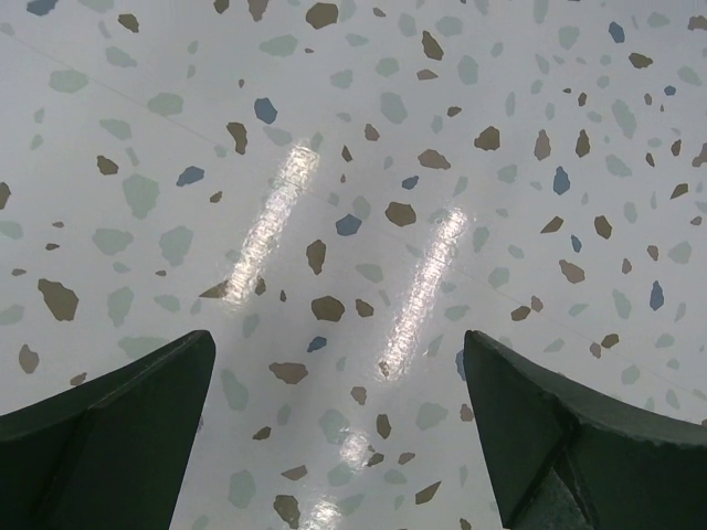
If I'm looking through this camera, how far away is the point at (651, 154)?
Estimated at 0.298 metres.
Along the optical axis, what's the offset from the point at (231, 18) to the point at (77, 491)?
I'd say -0.172 metres.
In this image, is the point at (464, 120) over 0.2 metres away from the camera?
Yes.
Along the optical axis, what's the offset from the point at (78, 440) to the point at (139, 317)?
That's about 0.149 metres.
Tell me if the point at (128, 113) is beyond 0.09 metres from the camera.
Yes.
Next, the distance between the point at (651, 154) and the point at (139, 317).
approx 0.345 metres
